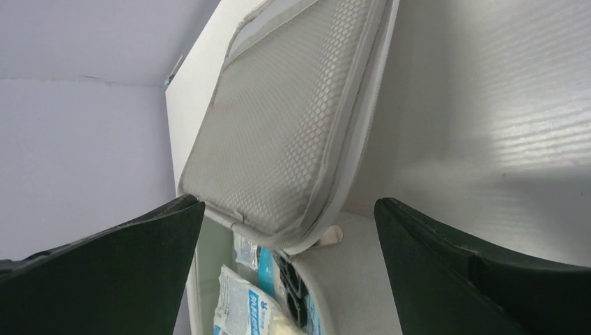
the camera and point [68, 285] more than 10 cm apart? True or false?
False

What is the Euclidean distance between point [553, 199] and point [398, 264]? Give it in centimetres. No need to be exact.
8 cm

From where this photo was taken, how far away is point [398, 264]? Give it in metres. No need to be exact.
0.12 m

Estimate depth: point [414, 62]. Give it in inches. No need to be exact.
7 in

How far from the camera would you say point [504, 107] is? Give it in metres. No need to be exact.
0.15 m

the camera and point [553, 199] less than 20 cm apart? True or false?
True

